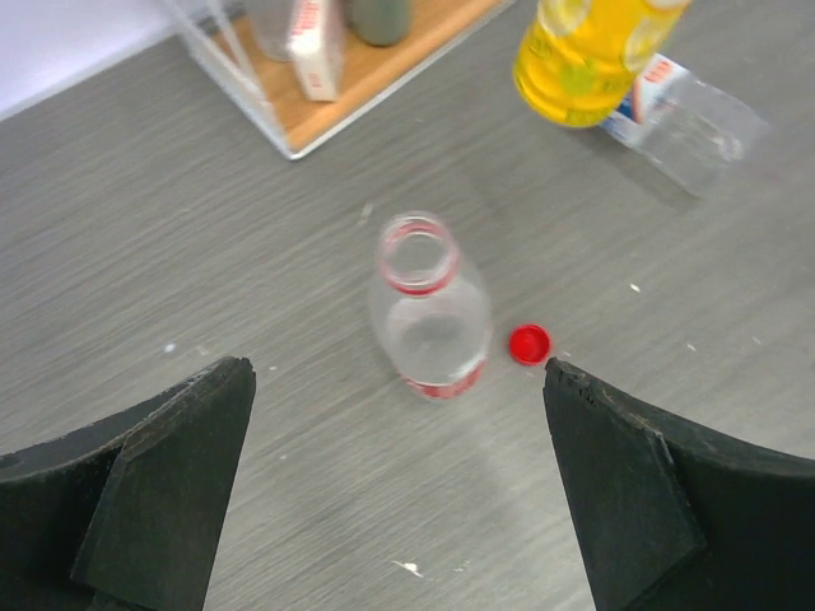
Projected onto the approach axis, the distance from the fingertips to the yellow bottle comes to 185 mm.
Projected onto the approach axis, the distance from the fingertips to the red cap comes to 148 mm.
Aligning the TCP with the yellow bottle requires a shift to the right.
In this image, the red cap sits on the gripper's right.
